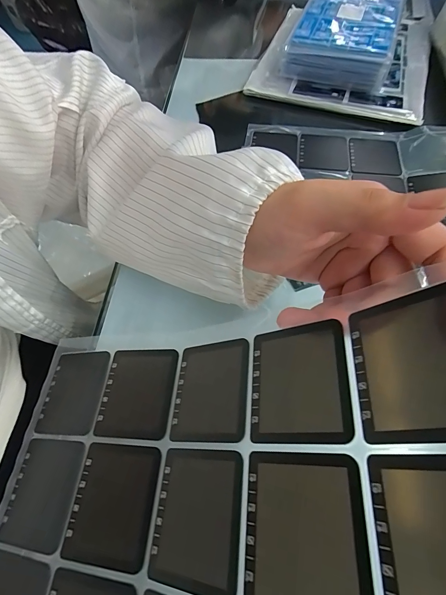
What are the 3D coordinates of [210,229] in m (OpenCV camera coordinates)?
(-0.007, -0.037, 0.171)

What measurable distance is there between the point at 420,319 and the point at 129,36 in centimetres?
92.7

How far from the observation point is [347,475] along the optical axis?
0.125 meters

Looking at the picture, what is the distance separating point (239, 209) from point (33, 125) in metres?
0.181

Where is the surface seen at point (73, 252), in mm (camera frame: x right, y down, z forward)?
(-362, -109, 769)

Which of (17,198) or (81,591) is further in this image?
(17,198)

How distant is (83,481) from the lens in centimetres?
18.5

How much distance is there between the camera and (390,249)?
162mm

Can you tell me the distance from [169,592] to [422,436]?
0.129 metres

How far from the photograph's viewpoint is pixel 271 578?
0.125 metres

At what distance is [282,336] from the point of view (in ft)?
0.560

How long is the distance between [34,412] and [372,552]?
215 millimetres

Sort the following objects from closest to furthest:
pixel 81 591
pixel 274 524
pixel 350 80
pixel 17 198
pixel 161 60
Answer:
pixel 274 524, pixel 81 591, pixel 17 198, pixel 350 80, pixel 161 60

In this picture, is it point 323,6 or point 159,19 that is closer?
point 323,6

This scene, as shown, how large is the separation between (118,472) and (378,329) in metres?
0.160

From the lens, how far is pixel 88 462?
0.190 metres

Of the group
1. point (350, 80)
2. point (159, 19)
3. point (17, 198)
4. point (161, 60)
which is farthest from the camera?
point (161, 60)

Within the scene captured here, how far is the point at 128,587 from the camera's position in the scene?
15.2 cm

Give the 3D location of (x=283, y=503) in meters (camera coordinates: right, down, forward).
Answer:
(0.025, 0.086, 0.134)

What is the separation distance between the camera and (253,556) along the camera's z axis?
13.1cm

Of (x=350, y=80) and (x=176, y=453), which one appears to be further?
(x=350, y=80)

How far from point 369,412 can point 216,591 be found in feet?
0.319

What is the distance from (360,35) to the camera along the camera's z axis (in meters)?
0.358
